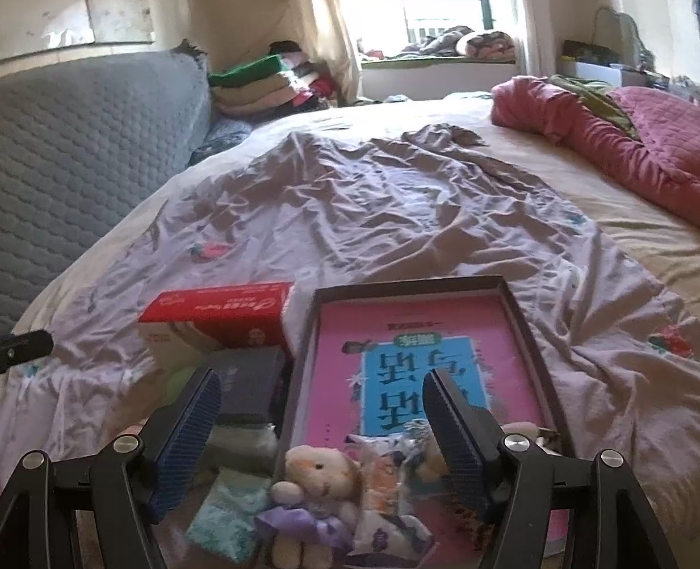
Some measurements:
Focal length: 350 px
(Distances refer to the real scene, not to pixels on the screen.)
d(the point at 383,163, the point at 76,154) = 0.857m.
farther from camera (the point at 398,345 vs the point at 383,163) = The point at 383,163.
the point at 76,154 range from camera = 0.709m.
estimated depth of the point at 373,331 = 0.378m.
